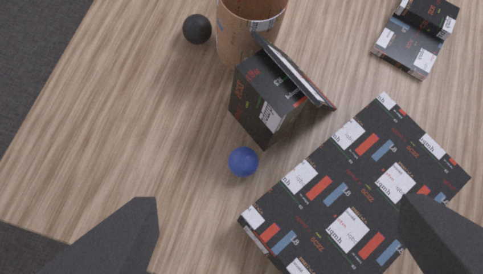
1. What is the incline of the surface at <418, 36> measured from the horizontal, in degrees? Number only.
0
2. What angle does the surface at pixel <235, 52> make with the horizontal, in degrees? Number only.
88
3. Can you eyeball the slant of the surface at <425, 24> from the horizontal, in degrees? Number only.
77
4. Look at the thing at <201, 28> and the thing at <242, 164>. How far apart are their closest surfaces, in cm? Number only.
16.5
